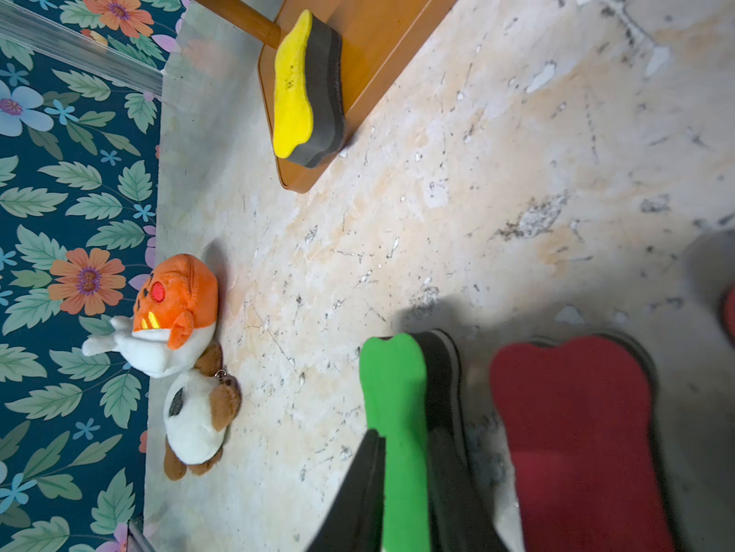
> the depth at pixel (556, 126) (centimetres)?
9.6 cm
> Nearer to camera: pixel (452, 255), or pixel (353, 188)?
Pixel (452, 255)
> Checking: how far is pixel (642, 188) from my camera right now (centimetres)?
7.9 cm
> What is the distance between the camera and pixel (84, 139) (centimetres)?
60.0 cm
